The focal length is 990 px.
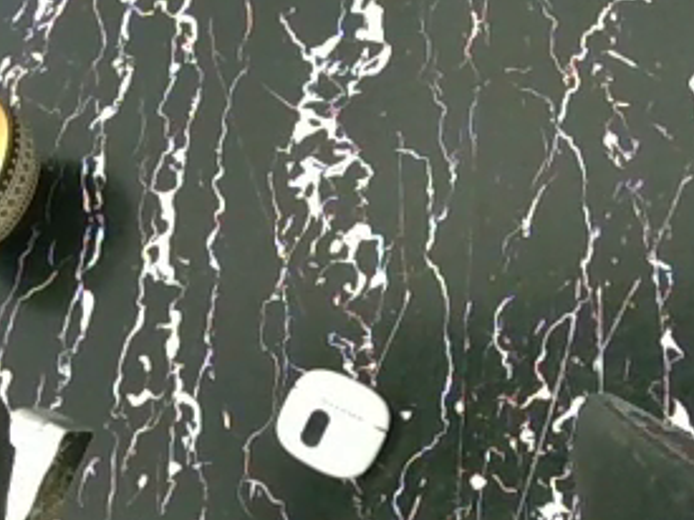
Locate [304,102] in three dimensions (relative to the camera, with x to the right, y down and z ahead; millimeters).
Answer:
(-26, -91, 575)

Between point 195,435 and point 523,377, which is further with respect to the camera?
point 195,435

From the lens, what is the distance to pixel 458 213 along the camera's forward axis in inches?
19.68

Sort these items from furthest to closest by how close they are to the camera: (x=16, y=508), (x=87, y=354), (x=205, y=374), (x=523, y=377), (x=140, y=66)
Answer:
(x=140, y=66)
(x=87, y=354)
(x=205, y=374)
(x=523, y=377)
(x=16, y=508)

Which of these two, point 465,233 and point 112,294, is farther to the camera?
point 112,294

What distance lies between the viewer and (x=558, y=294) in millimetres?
459

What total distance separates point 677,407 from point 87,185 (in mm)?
391

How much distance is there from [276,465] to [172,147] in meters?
0.222

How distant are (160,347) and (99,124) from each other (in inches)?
7.05

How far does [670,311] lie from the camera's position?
17.03 inches

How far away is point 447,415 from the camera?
1.511 ft

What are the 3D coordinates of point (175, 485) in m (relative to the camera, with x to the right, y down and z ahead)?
(-0.091, 0.119, 0.514)

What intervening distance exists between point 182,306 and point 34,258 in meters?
0.134

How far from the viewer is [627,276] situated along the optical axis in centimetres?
44.8

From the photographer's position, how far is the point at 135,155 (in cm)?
62.4

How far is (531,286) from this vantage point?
1.533 feet

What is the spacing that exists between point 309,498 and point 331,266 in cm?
12.2

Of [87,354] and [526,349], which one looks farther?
[87,354]

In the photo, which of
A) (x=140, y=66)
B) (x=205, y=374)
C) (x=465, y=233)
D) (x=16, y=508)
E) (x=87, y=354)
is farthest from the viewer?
(x=140, y=66)

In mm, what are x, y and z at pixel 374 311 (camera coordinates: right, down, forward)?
(13, 26, 500)

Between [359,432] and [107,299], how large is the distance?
20.7 centimetres

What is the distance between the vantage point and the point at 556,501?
0.423 meters

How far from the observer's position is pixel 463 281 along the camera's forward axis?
0.484m
